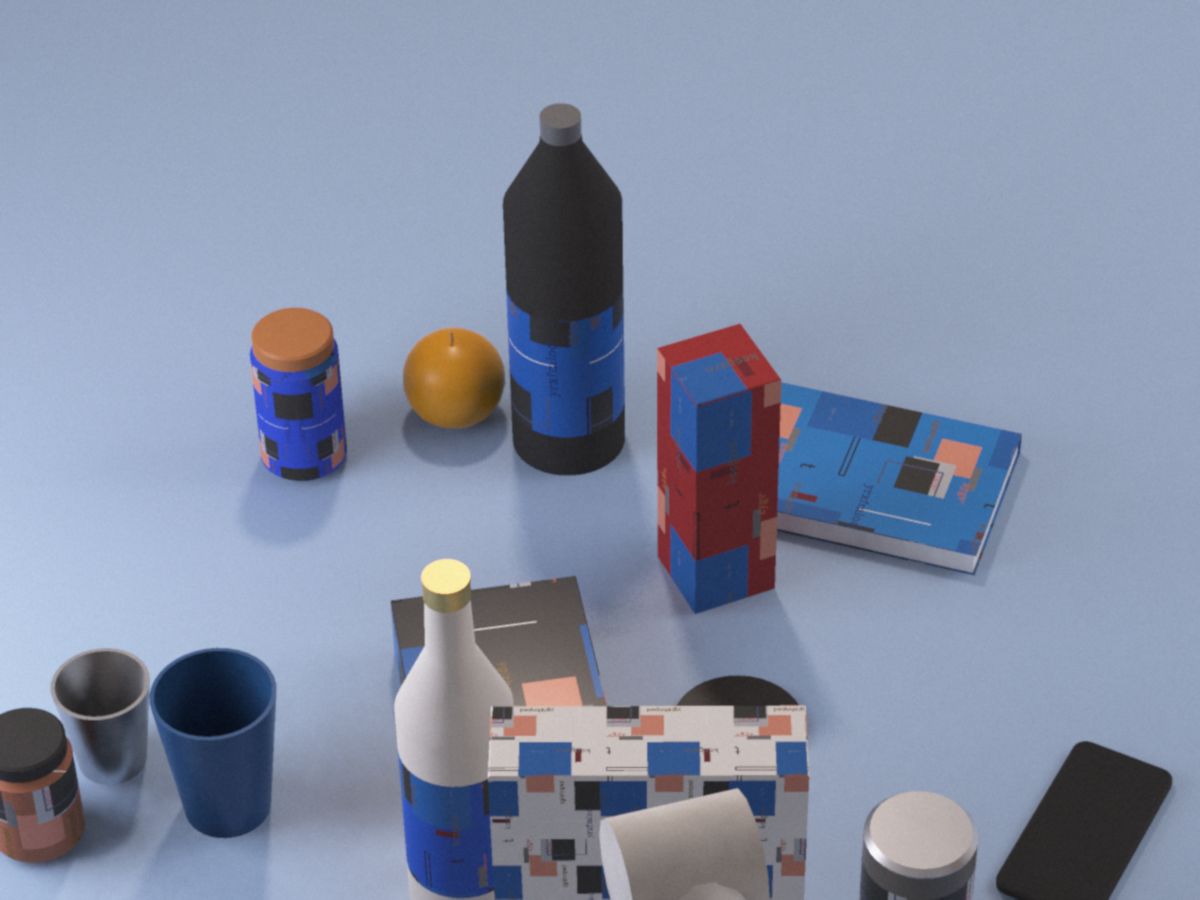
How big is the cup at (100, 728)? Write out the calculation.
Actual span: about 9.4 cm
Endpoints: (100, 648), (100, 783)
Span in pixels = 783 - 648 = 135 px
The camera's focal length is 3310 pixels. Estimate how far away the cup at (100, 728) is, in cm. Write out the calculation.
Depth = focal length * actual span / span in pixels = 3310 * 9.4 / 135 = 230.5 cm
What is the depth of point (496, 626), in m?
2.353
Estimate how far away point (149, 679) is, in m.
2.287
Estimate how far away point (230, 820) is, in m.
2.266
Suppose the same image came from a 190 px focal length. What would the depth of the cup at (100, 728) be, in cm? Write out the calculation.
Depth = focal length * actual span / span in pixels = 190 * 9.4 / 135 = 13.2 cm
